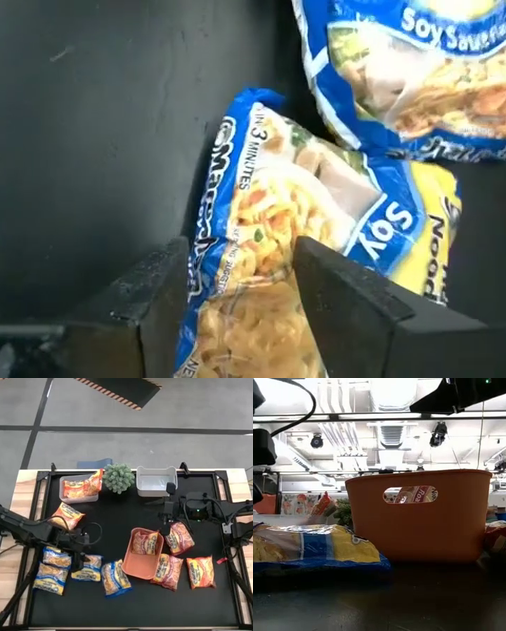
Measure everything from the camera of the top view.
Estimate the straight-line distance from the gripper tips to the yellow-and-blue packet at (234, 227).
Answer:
~0.8 centimeters
